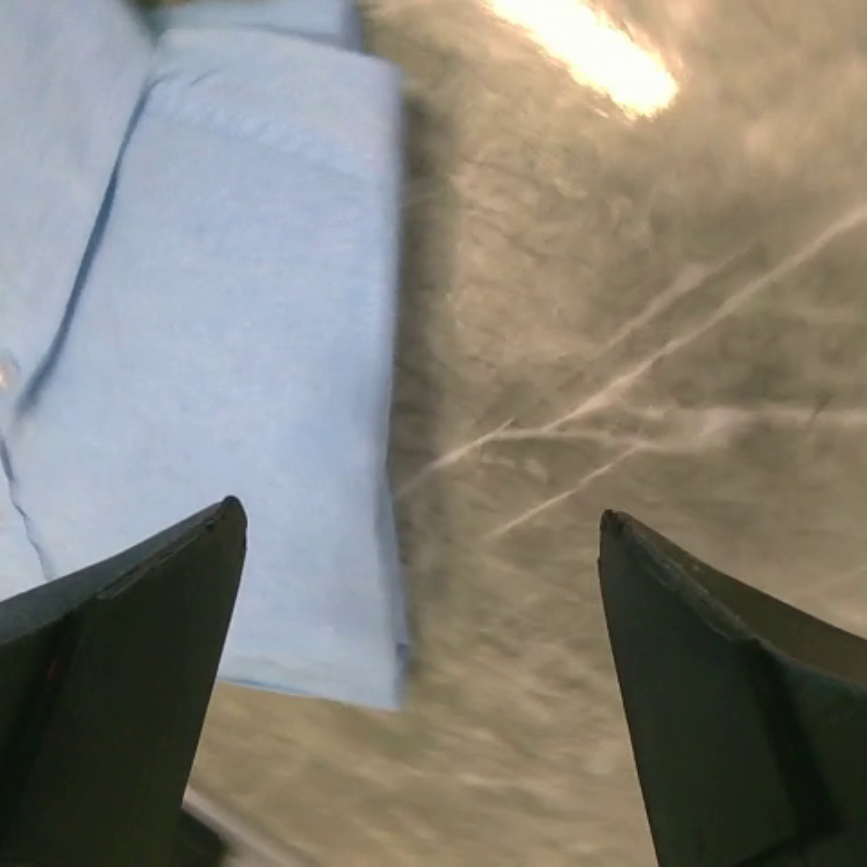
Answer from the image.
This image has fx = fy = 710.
How far left/right must the TCP travel to sit in line with the shirt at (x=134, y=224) in inches?
Approximately 3.2 in to the left.
Tell me whether the jaws would still fall short of the shirt once pushed 5 in along their axis. True or false?
False
